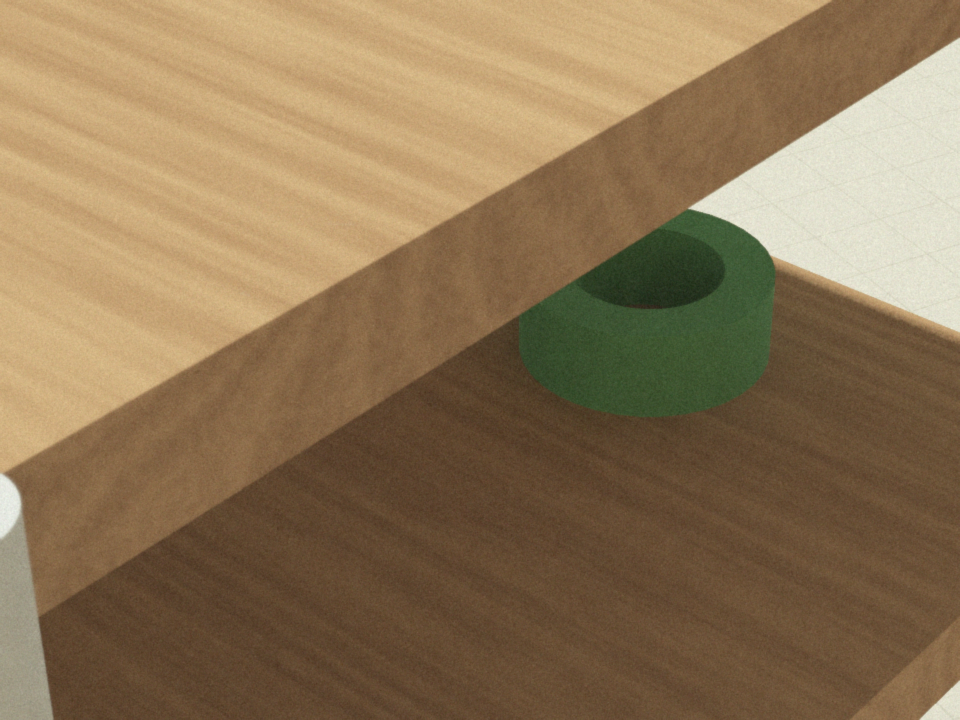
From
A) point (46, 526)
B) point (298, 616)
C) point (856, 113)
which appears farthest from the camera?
point (856, 113)

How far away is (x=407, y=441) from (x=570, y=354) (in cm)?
3.7

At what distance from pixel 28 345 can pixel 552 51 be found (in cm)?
8.2

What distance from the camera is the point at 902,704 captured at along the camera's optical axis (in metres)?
0.388

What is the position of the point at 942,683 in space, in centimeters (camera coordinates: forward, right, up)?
(40.0, 8.3, -5.8)

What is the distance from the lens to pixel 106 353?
214 millimetres

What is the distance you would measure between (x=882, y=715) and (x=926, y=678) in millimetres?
14

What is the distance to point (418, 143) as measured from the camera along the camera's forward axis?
0.816 ft

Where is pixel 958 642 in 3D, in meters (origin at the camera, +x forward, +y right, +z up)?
(0.398, 0.085, -0.050)

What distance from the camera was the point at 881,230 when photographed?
81.4cm

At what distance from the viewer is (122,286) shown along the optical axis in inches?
8.81

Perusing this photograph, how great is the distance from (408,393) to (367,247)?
0.224m

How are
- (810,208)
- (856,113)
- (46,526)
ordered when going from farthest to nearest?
(856,113)
(810,208)
(46,526)

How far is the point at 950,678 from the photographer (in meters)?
0.402

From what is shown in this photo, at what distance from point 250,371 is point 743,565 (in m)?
0.203

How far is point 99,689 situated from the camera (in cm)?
38.0

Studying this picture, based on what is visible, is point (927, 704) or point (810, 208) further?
point (810, 208)

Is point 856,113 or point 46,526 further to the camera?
point 856,113

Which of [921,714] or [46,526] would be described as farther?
[921,714]

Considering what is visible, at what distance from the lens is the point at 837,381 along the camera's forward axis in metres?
0.455

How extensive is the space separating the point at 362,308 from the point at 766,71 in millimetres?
72

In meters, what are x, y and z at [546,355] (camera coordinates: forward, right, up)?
(0.450, 0.013, 0.001)

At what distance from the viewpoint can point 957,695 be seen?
0.607m
